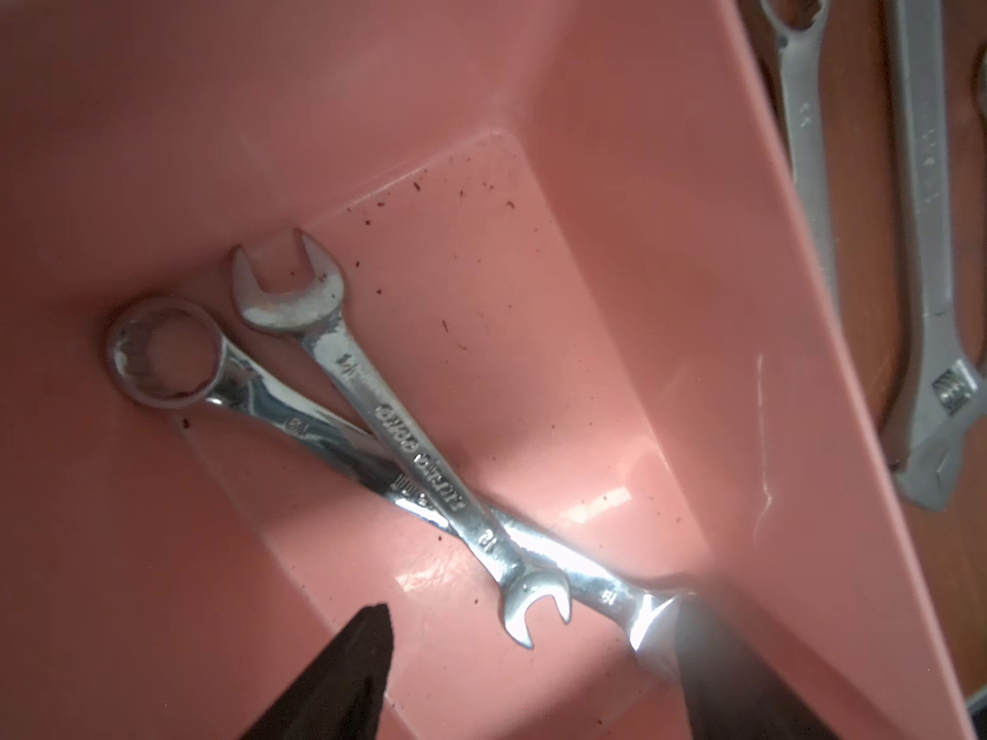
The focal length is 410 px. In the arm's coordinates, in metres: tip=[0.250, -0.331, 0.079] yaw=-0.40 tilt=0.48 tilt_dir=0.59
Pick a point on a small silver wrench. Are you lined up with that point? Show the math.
Small silver wrench: pixel (799, 44)
Spot straight below the gripper: (495, 506)
Error right in the picture ~ 0.123 m
Error up in the picture ~ 0.167 m
Picture right, in the arm's axes = (cos(yaw), sin(yaw)) = (cos(-0.40), sin(-0.40)) = (0.921, -0.389)
Picture up, in the arm's axes = (-sin(yaw), cos(yaw)) = (0.389, 0.921)
Move = error right * picture right + error up * picture up = 0.123 * (0.921, -0.389) + 0.167 * (0.389, 0.921) = (0.178, 0.106) m
New position = tip + move = (0.250, -0.331) + (0.178, 0.106) = (0.428, -0.225) m
Length of the move = sqrt(0.178**2 + 0.106**2) = 0.207 m
Lined up (within 0.02 m)? 0.207 >= 0.02, so no
